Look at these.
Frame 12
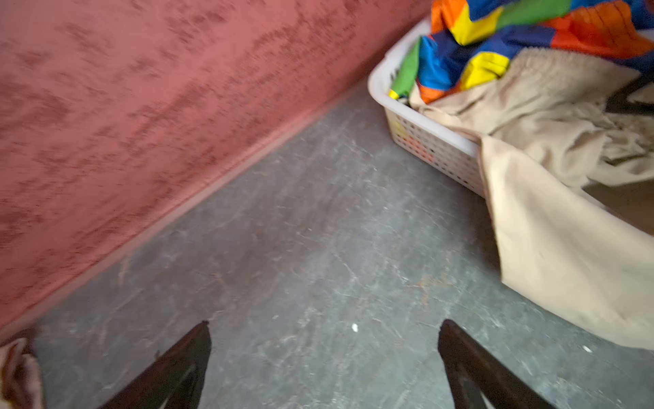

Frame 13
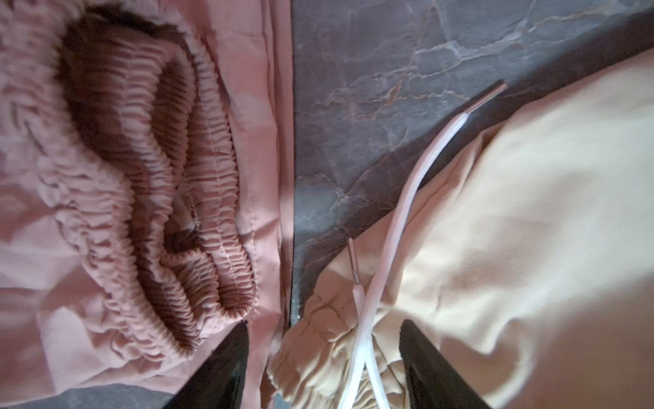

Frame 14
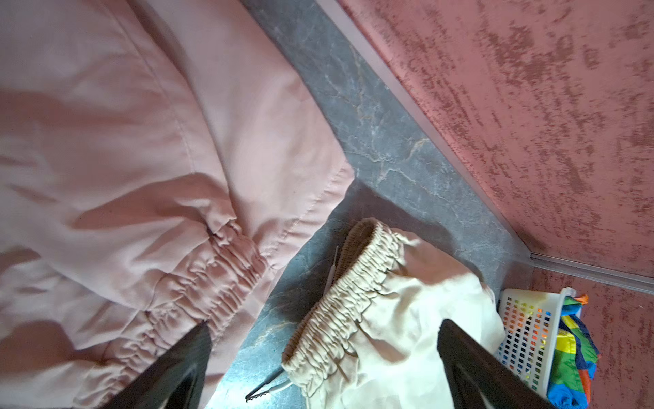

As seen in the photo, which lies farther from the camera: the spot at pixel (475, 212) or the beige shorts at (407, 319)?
spot at pixel (475, 212)
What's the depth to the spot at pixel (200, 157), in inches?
5.9
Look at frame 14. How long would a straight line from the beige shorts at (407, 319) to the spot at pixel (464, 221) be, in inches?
10.1
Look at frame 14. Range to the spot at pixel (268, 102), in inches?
6.7
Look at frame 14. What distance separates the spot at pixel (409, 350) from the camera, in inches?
9.3
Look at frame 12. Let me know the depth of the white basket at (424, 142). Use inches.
11.5
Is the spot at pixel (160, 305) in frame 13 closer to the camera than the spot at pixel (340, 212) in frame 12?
Yes
